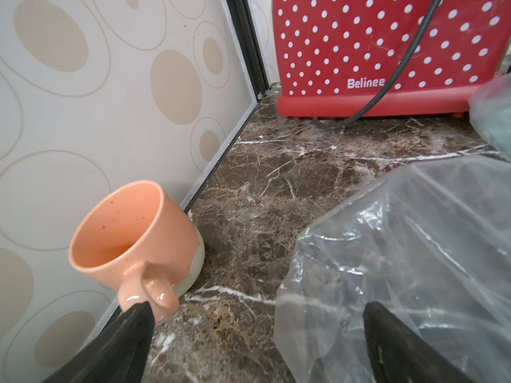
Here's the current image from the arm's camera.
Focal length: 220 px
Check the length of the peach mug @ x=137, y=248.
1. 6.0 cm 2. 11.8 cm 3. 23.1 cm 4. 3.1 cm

2.

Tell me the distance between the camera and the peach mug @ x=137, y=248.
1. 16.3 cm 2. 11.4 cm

1.

